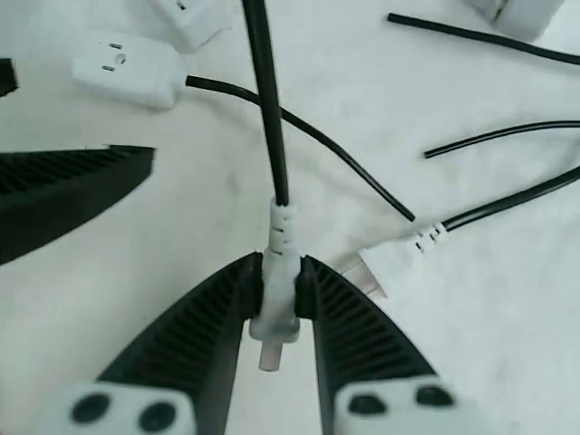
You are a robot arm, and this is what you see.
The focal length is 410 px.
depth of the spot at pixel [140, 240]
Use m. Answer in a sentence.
Relative to the camera, the spot at pixel [140, 240] sits at a depth of 0.208 m.
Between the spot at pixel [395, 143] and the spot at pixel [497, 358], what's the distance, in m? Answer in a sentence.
Going straight from the spot at pixel [395, 143] to the spot at pixel [497, 358] covers 0.103 m.
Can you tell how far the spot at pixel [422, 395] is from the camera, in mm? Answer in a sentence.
The spot at pixel [422, 395] has a depth from the camera of 77 mm.
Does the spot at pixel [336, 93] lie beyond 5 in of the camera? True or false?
true
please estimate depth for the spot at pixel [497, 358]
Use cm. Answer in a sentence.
The estimated depth of the spot at pixel [497, 358] from the camera is 17.1 cm.
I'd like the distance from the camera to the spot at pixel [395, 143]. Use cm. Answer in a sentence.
Relative to the camera, the spot at pixel [395, 143] sits at a depth of 19.8 cm.
